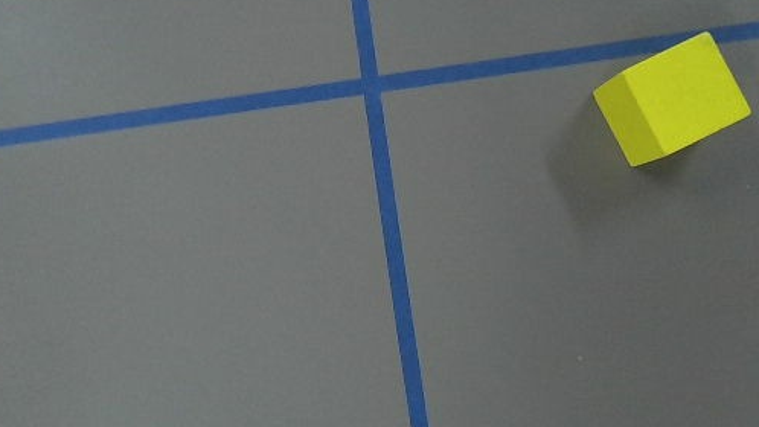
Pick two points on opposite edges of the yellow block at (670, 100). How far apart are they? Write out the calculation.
True size ≈ 4.9 cm
Edges: (650, 58), (692, 143)
Apparent size = √((692 - 650)² + (143 - 58)²) = 95 px
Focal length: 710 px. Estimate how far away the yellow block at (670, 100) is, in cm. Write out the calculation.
Depth = focal length · true size / apparent size = 710 · 4.9 / 95 = 36.6 cm
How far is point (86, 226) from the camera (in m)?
0.419
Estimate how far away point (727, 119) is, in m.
0.363
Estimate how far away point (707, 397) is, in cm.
39.9
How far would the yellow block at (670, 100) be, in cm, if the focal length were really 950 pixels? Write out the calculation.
Depth = focal length · true size / apparent size = 950 · 4.9 / 95 = 49.0 cm
